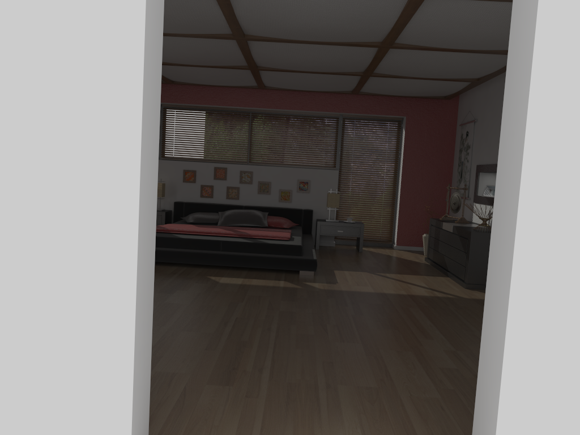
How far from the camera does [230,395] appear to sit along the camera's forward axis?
2.47 meters

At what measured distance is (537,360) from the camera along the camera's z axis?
1.62m

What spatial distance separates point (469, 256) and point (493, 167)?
151 cm

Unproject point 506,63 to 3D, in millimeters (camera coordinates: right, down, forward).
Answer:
(2241, -1595, 5209)

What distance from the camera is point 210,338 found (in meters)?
3.28

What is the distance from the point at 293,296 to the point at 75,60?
10.8 feet

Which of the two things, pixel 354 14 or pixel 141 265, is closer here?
pixel 141 265

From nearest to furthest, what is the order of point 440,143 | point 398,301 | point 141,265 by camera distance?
1. point 141,265
2. point 398,301
3. point 440,143

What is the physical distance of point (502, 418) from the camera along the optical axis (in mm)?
1641

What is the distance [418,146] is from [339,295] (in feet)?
13.2

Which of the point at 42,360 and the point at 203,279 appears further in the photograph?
the point at 203,279

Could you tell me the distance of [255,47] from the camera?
517 cm

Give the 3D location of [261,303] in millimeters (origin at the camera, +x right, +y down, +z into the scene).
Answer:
(-240, 725, 4216)

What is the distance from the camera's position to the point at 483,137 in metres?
6.66

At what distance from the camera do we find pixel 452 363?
308 cm

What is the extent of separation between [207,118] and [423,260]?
160 inches

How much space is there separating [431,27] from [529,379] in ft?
10.5

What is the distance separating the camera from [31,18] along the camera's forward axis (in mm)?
1565

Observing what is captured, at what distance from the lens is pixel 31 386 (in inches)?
65.6

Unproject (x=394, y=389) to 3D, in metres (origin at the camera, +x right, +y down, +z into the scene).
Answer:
(0.55, 0.91, 2.65)

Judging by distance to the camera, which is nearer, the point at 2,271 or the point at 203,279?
the point at 2,271

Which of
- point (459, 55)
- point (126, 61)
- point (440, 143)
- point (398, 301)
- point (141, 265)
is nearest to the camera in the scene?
point (126, 61)

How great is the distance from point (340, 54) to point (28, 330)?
4274 mm
